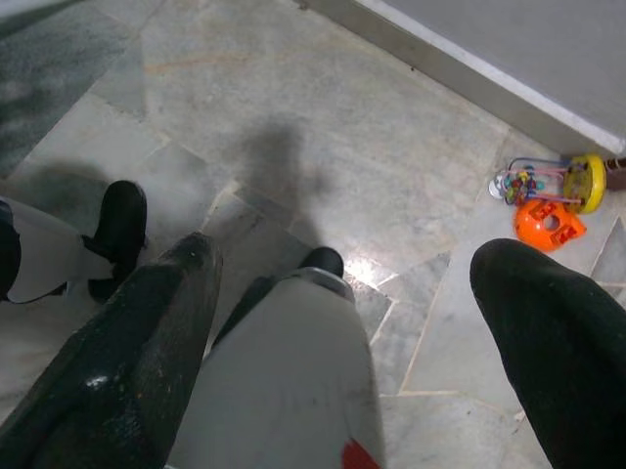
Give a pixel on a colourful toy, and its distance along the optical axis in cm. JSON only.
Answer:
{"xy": [553, 195], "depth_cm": 59.3}

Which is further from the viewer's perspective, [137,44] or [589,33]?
[137,44]

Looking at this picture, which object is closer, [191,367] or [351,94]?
[191,367]

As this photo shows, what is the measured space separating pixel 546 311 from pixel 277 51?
63.6cm

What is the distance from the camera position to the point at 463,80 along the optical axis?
58.0cm

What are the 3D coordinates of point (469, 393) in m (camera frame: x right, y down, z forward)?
(0.246, 0.252, 0.621)

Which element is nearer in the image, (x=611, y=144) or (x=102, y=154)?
(x=611, y=144)

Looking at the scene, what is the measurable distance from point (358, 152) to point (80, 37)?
48.2 cm

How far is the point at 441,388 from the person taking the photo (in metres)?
0.623

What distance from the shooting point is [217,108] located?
0.629 meters

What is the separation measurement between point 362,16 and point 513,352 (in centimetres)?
58.9

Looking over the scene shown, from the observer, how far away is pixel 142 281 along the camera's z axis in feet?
0.233

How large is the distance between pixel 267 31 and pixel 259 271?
378 millimetres

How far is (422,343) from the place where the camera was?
0.623 meters

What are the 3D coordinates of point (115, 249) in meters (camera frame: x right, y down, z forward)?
(-0.288, 0.026, 0.583)

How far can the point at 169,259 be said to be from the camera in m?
0.080

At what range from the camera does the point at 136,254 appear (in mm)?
616

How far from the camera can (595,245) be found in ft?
2.035
